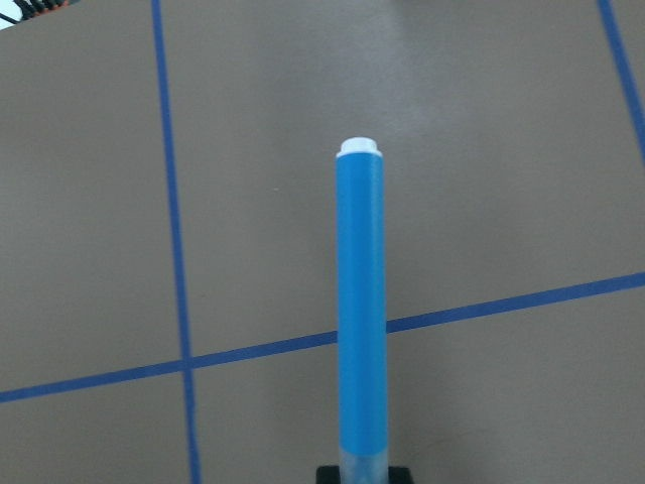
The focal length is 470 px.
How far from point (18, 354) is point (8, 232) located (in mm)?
125

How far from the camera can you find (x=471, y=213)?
38.7 centimetres

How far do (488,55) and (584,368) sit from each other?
268 mm

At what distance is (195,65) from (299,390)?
1.077 ft

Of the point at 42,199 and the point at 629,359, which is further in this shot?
the point at 42,199

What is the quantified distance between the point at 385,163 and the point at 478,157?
0.08 m

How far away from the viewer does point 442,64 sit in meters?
0.41

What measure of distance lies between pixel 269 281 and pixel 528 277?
0.706 ft

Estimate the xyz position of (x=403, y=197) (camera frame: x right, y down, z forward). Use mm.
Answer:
(70, -37, 400)

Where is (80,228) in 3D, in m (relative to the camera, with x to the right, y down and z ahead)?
(-0.241, -0.012, 0.461)

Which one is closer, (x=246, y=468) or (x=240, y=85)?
(x=246, y=468)

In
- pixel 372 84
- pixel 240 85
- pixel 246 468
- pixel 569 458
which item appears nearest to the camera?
pixel 569 458

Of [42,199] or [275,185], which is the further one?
[42,199]

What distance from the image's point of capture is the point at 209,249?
429 millimetres

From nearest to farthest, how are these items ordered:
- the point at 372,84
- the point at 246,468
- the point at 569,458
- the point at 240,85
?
the point at 569,458 < the point at 246,468 < the point at 372,84 < the point at 240,85

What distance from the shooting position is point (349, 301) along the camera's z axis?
0.14 metres

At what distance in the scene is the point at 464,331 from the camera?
0.37 metres

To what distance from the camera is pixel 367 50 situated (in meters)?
0.43

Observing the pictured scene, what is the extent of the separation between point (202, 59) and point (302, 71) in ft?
0.35

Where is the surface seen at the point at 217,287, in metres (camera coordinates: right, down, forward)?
(-0.096, 0.043, 0.422)

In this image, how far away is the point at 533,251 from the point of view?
1.221 feet

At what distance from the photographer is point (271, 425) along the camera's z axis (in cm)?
39.2

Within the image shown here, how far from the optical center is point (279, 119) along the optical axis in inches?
17.14
